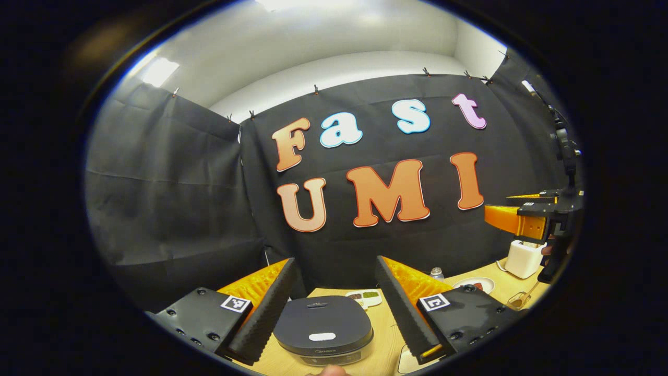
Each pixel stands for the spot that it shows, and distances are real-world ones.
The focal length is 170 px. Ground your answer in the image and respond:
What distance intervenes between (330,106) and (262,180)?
2.268 feet

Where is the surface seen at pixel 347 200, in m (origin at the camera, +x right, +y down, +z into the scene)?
(0.068, 0.056, 0.797)

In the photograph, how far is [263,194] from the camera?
102.4 cm

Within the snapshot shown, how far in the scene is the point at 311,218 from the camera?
0.879m

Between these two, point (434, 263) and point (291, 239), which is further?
point (291, 239)

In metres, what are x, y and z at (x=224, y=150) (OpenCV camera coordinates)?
(-0.740, -0.307, 0.929)

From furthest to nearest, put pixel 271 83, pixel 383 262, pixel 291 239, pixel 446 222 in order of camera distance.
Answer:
pixel 271 83 > pixel 291 239 > pixel 446 222 > pixel 383 262

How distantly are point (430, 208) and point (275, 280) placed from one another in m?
0.715

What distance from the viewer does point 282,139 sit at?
0.995 m

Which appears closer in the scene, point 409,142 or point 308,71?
point 409,142

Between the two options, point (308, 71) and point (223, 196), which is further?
point (308, 71)

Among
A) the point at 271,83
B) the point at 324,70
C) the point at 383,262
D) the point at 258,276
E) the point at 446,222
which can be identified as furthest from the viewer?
the point at 271,83

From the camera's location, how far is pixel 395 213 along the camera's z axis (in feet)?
2.299

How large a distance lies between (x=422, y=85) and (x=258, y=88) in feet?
6.056

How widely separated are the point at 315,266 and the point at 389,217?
530mm

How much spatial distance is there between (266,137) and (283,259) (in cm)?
96.4

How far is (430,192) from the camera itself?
64.6cm

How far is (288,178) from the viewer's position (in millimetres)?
959

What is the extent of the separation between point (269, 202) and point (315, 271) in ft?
1.882

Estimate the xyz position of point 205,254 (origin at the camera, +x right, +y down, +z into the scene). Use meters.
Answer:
(-0.607, 0.348, 0.562)

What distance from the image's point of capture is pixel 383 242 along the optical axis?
71.7 cm

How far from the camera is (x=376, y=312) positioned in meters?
0.469

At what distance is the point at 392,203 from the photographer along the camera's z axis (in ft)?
2.311
